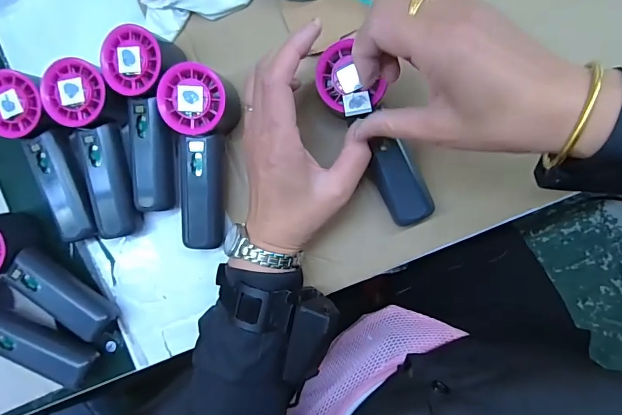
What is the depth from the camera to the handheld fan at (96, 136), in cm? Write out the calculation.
Edge pixels: (62, 58), (136, 231)
True span across the line of sight: about 17.0 cm
Span in pixels = sqrt((136 - 62)^2 + (231 - 58)^2) = 188 px
Focal length: about 400 px
Distance from the camera = focal length * true span / span in pixels = 400 * 17.0 / 188 = 36.2 cm
